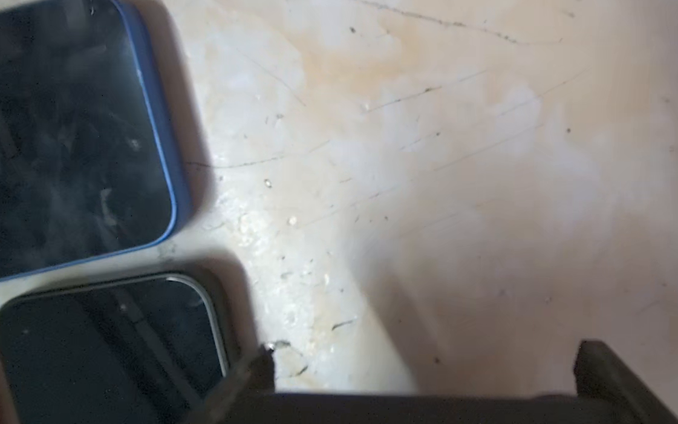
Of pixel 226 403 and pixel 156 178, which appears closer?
pixel 226 403

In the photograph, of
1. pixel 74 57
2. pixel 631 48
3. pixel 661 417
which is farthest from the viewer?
pixel 74 57

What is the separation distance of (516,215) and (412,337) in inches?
2.01

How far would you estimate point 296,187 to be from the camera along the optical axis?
0.443 feet

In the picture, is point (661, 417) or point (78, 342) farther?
point (78, 342)

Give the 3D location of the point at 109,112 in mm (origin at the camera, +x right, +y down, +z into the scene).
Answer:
(-65, -28, 132)

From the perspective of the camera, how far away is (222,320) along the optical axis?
0.143 metres

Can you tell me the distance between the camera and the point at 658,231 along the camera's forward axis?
112mm

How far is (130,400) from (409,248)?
0.323ft

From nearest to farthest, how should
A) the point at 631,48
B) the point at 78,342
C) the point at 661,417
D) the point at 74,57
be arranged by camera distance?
the point at 661,417
the point at 631,48
the point at 74,57
the point at 78,342

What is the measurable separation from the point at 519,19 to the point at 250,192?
9.8cm

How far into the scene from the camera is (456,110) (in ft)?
0.387

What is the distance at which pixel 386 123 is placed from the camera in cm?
12.4

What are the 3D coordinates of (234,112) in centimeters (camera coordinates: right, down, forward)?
(-3.1, -3.0, 13.4)

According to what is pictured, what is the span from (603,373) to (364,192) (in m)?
0.079

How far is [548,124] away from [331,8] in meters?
0.074

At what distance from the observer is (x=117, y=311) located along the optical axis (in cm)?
14.7

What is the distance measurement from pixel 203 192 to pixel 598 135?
12.6 centimetres

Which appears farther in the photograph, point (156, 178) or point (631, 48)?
point (156, 178)

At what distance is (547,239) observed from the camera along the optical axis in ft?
0.397

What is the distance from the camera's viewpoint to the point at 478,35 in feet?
0.365

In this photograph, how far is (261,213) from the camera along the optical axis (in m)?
0.140

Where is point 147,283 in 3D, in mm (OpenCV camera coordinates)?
(-56, 19, 142)
